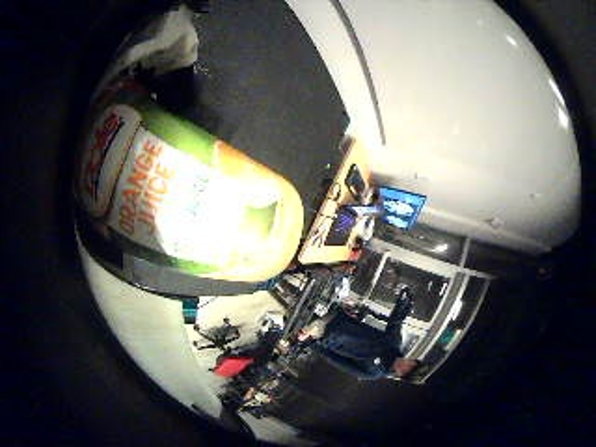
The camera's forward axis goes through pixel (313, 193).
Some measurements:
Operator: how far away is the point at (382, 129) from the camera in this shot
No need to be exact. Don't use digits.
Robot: six hundred sixty-five millimetres
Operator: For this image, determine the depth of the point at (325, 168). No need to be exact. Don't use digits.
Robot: five hundred eighty-seven millimetres
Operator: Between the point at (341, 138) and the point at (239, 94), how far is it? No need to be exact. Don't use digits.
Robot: four hundred seventy-five millimetres
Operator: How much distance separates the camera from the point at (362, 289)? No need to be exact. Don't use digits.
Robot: one thousand nine hundred sixteen millimetres
